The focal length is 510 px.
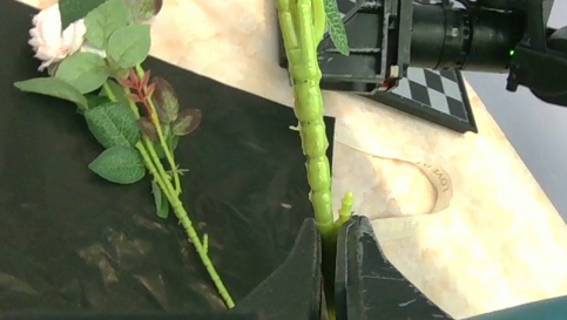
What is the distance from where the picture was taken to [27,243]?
366mm

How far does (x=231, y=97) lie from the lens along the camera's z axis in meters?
0.524

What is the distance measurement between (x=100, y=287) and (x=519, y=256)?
514 mm

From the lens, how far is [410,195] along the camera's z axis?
58.9 centimetres

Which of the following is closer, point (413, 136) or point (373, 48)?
point (373, 48)

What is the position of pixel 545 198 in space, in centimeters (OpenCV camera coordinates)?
(40.4, 6.0, 74.2)

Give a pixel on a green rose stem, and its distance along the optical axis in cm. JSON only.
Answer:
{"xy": [312, 116], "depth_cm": 12.5}

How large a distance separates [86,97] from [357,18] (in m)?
0.229

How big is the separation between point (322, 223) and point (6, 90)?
1.197ft

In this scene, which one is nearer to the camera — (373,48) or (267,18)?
(373,48)

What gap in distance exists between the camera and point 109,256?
38.8 centimetres

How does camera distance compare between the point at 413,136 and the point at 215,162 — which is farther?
the point at 413,136

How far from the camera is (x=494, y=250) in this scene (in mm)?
618

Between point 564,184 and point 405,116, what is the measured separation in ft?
1.121

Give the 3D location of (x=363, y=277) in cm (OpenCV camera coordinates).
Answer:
(1.5, 2.2, 9.6)

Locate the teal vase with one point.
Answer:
(538, 313)

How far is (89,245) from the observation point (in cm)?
38.5

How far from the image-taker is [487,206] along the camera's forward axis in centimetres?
65.5

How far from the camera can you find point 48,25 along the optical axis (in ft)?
1.346
